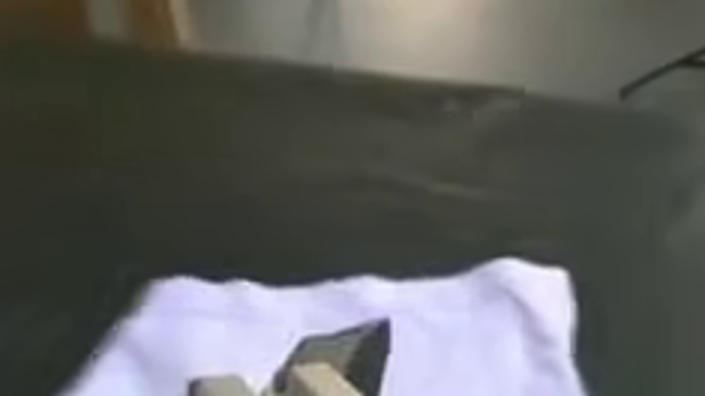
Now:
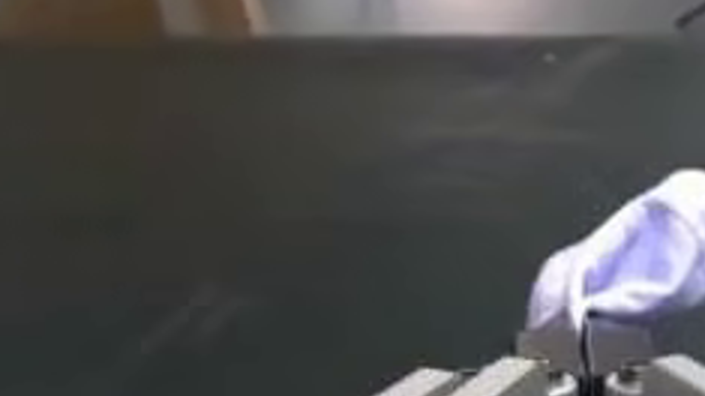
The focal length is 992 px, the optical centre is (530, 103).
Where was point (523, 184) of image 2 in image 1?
[405, 230]
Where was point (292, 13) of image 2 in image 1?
[236, 32]
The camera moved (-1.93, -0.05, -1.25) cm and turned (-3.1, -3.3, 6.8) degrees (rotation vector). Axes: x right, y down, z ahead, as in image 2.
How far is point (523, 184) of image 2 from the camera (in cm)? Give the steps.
Match in image 1: (405, 230)
Lens distortion: small
With the camera's turn undone = (405, 230) rotated by (3.1, 3.3, -6.8) degrees = (476, 186)
Shift in x = 476 - 523 = -47 px
Pixels from centre = 476 - 530 = -54 px
Depth = (focal length × move right - pixels from centre × move ahead) / shift = (992 × (-1.93) - (-54) × (-1.25)) / (-47) = (-1914.56 - 67.5) / (-47) = -1982.06 / (-47) = 42.2 cm
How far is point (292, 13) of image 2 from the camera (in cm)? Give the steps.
Match in image 1: (236, 32)
Lens distortion: small
With the camera's turn undone = (236, 32) rotated by (3.1, 3.3, -6.8) degrees = (287, 11)
Shift in x = 287 - 292 = -5 px, too small to triangulate
Estimated depth ≈ 297.7 cm
